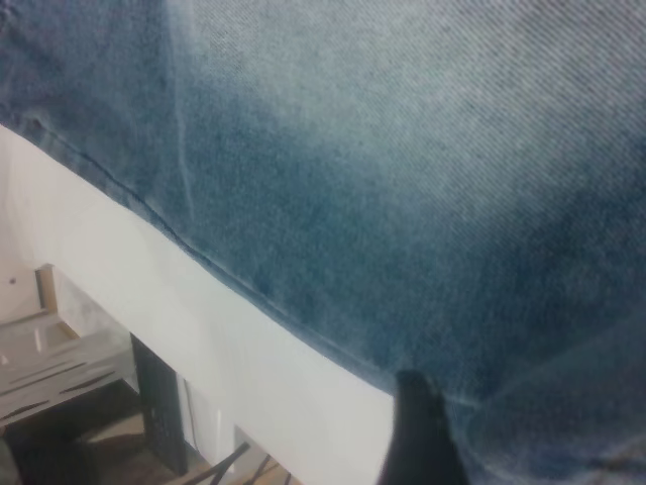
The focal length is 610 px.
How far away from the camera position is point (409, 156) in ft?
0.529

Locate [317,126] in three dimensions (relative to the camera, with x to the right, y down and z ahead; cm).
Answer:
(0.0, -3.6, 18.1)

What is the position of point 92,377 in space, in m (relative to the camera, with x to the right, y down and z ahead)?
(-0.467, 0.268, 1.282)

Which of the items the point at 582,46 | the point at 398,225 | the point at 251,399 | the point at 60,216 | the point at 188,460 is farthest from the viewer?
the point at 188,460

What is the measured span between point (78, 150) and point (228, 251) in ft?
0.424

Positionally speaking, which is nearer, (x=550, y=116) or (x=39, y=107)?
(x=550, y=116)

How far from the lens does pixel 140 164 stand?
272 millimetres

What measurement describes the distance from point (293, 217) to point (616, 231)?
101mm

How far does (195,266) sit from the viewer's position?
10.63 inches

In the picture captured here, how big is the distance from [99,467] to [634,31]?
4.431 feet

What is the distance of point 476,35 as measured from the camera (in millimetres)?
138

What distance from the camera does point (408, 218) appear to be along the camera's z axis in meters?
0.169

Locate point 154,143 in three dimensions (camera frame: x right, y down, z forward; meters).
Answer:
(-0.068, -0.044, 0.259)

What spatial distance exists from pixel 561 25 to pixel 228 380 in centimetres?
20.2

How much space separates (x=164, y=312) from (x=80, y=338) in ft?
3.935

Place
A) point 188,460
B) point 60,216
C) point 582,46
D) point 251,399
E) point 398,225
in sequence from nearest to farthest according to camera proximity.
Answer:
1. point 582,46
2. point 398,225
3. point 251,399
4. point 60,216
5. point 188,460

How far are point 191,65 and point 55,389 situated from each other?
1.182m

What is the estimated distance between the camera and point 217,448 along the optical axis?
1140 millimetres

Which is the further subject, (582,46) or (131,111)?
(131,111)

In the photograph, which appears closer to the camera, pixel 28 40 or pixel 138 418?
pixel 28 40

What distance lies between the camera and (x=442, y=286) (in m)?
0.167

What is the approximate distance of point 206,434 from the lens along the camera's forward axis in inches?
45.68

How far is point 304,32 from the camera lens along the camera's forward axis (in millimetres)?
173
